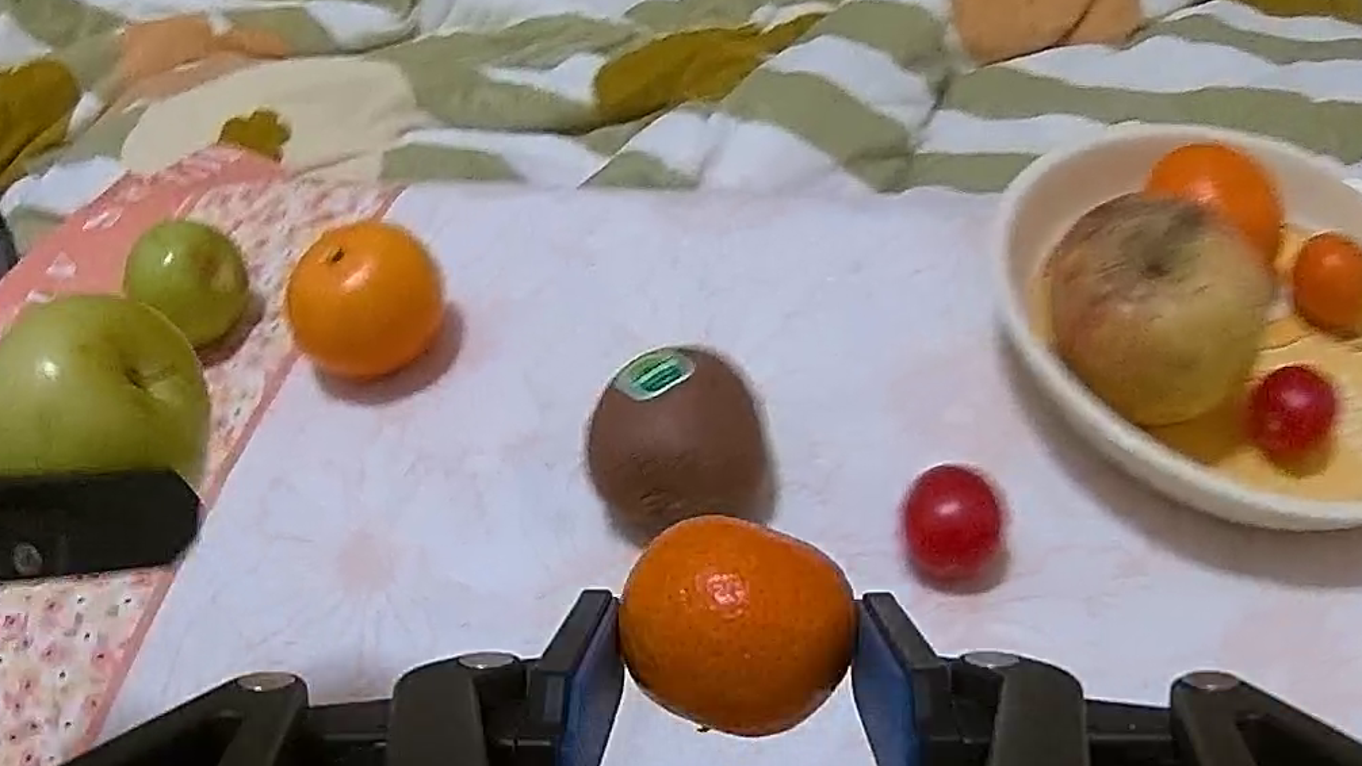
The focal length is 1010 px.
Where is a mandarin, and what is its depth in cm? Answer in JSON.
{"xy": [738, 621], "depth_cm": 13.0}
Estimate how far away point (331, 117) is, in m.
0.805
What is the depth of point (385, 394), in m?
0.350
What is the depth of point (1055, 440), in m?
0.319
